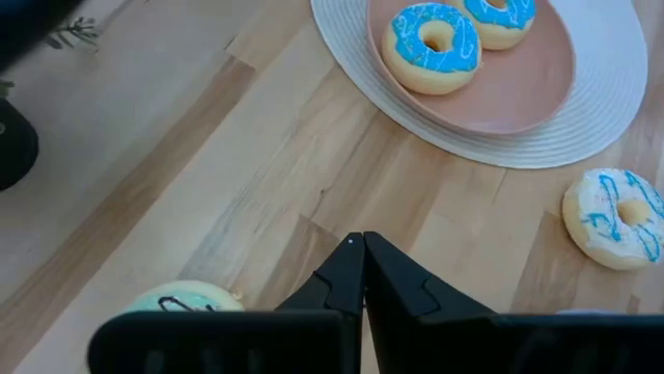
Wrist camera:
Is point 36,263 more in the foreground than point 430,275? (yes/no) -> no
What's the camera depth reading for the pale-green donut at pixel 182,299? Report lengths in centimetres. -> The distance from the camera to the pale-green donut at pixel 182,299 comes out to 19.0 cm.
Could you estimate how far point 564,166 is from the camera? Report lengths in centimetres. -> The camera is separated from point 564,166 by 29.8 cm.
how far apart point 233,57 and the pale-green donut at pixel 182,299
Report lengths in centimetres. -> The Euclidean distance from point 233,57 to the pale-green donut at pixel 182,299 measures 19.4 cm.
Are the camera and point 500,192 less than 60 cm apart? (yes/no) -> yes
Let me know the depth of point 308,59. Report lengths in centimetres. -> The depth of point 308,59 is 29.0 cm.
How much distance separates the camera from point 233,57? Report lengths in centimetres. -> The image puts point 233,57 at a depth of 27.9 cm.
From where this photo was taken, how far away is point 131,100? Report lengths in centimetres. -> Point 131,100 has a depth from the camera of 25.3 cm.
